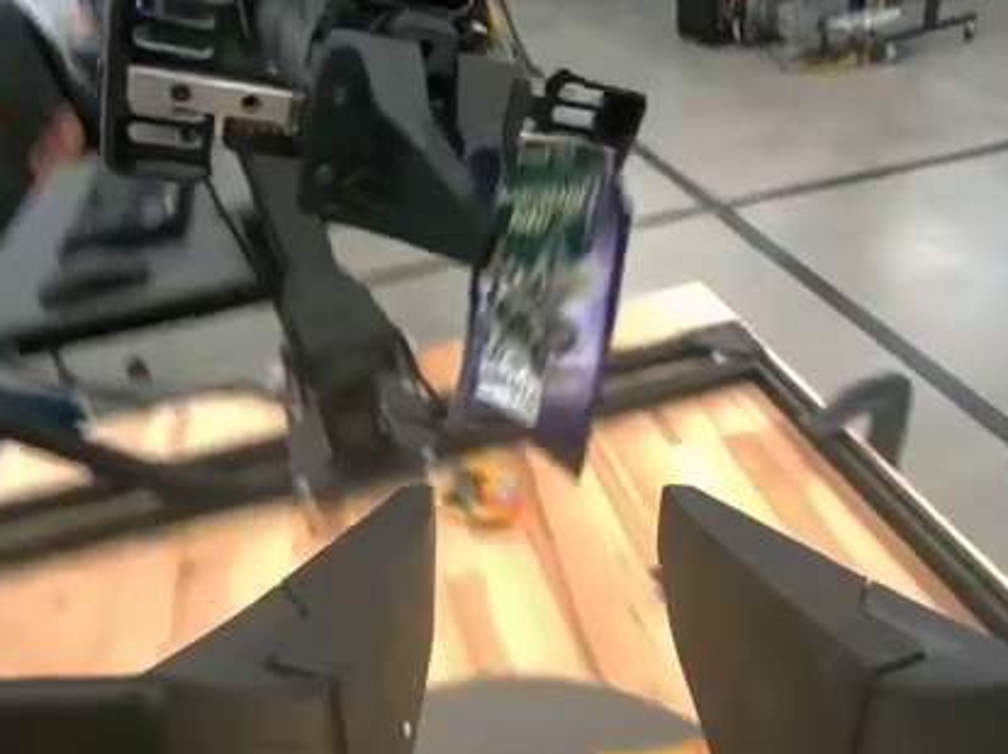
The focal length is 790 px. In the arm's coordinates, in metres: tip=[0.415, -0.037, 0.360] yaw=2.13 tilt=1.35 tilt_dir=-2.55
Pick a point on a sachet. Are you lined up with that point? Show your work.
Sachet: pixel (544, 295)
Going straight down, the gripper lands: below the image
Error right in the image ≈ 0.003 m
Error up in the image ≈ 0.082 m
Image right, in the arm's axes = (cos(yaw), sin(yaw)) = (cos(2.13), sin(2.13)) = (-0.531, 0.848)
Image up, in the arm's axes = (-sin(yaw), cos(yaw)) = (-0.848, -0.531)
Move = error right · image right + error up · image up = 0.003 · (-0.531, 0.848) + 0.082 · (-0.848, -0.531) = (-0.071, -0.041) m
Goal = tip + move = (0.415, -0.037) + (-0.071, -0.041) = (0.344, -0.078) m
Distance to move = √((-0.071)² + (-0.041)²) = 0.082 m
Lined up (within 0.02 m)? 0.082 ≥ 0.02, so no
